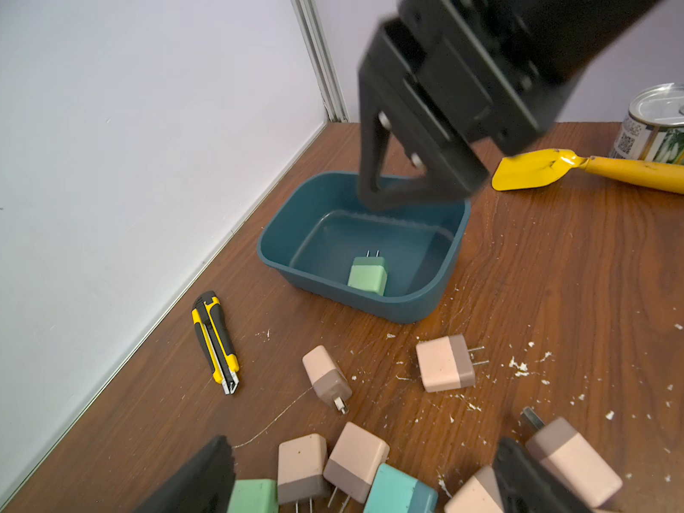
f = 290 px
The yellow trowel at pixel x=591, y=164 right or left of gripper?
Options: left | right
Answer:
right
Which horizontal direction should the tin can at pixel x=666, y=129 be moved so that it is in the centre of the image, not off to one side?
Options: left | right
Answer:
left
